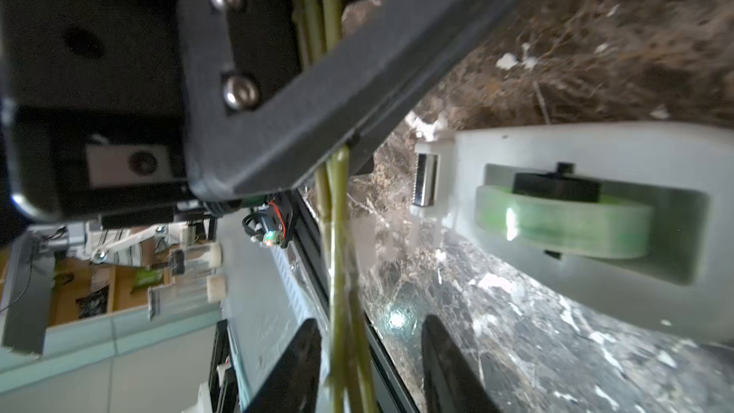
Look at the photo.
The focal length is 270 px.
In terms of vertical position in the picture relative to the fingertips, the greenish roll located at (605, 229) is further up.
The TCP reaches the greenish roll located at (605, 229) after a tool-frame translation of 6.4 centimeters right, 4.2 centimeters up and 0.1 centimeters back.
